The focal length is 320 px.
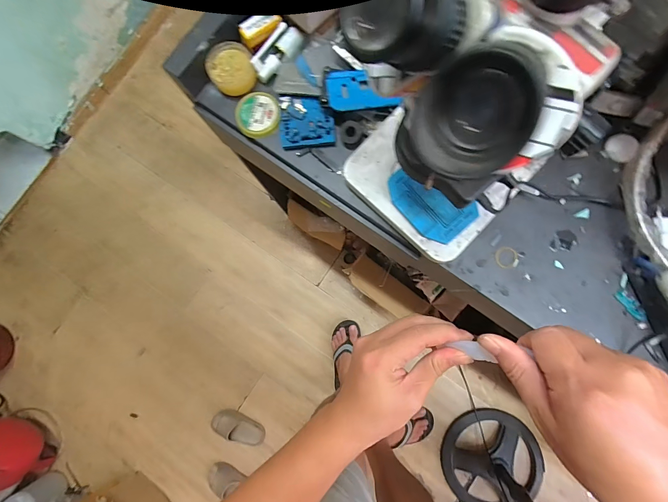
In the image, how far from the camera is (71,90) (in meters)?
1.277

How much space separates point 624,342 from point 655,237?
138mm

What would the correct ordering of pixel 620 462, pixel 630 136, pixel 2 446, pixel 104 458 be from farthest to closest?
pixel 104 458
pixel 2 446
pixel 630 136
pixel 620 462

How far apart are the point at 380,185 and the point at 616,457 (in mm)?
340

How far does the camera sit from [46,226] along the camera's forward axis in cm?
131.5

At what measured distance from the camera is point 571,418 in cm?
20.3

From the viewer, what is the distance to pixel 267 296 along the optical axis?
126.9cm

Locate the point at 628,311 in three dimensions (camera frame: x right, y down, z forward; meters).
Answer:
(0.385, 0.078, 0.422)

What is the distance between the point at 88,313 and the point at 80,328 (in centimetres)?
6.2

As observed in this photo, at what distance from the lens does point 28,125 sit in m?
1.225

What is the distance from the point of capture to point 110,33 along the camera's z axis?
4.222 feet

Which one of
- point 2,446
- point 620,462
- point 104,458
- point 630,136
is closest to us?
point 620,462

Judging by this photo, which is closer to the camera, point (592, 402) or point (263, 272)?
point (592, 402)

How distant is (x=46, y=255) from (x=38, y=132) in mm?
481

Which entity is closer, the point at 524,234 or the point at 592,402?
the point at 592,402

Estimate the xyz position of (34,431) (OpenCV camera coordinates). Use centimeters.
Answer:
(-103.8, 62.6, 112.0)

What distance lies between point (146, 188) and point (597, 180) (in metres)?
1.472

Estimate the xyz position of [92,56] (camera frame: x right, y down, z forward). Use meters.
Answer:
(-0.954, -0.769, 1.277)

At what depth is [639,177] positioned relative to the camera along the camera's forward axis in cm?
41.5

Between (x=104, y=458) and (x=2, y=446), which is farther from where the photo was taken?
(x=104, y=458)

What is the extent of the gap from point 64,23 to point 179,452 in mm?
1603

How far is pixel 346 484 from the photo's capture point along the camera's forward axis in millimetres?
539

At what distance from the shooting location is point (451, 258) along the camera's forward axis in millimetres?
429
